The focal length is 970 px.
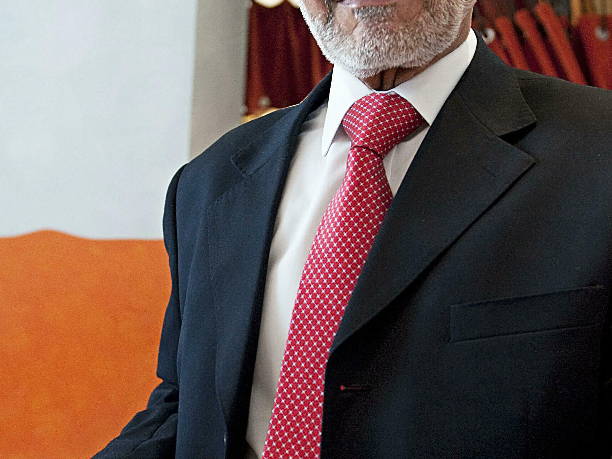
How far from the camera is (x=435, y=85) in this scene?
3.43ft

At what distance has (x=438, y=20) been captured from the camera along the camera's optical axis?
3.33 feet

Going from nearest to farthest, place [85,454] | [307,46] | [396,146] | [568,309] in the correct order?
[568,309] < [396,146] < [85,454] < [307,46]

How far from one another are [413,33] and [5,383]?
2083 mm

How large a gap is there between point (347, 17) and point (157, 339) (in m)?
1.75

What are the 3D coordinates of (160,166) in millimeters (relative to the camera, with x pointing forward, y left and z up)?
(2653, 400, 174)

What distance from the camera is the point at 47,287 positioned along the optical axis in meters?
2.73

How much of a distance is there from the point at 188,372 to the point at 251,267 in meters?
0.14

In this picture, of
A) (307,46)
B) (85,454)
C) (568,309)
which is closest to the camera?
(568,309)

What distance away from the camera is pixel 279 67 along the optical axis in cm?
332

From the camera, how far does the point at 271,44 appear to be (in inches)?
131

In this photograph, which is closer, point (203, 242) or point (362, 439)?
point (362, 439)

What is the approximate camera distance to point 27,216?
2.75 m

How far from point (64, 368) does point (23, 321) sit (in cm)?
18

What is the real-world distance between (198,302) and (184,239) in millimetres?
150

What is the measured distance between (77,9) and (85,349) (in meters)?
0.96

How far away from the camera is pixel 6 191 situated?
277 centimetres

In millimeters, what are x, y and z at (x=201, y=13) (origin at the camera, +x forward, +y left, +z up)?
(2687, 293, 605)

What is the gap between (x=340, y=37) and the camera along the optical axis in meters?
1.04

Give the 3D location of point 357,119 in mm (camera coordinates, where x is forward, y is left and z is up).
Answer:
(1039, -55, 119)

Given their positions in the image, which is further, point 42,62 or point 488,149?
point 42,62

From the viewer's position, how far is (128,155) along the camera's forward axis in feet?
8.78

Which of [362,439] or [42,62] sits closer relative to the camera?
[362,439]
